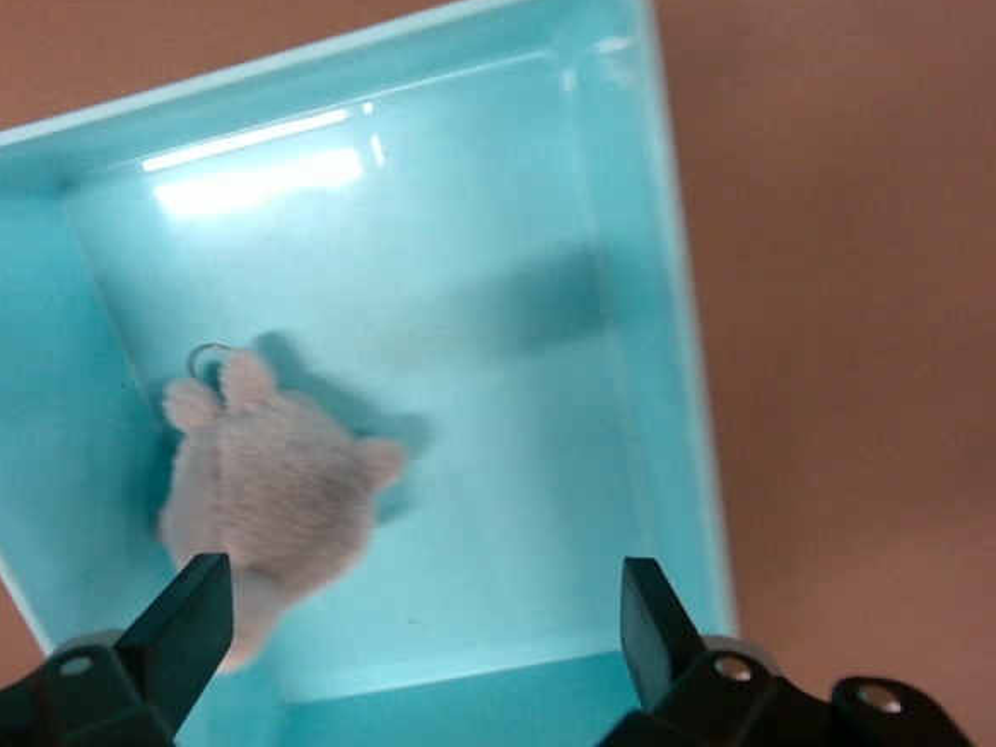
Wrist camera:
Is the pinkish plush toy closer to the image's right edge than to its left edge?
No.
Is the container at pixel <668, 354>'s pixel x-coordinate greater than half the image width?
Yes.
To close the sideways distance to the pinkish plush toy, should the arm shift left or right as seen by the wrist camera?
Left.
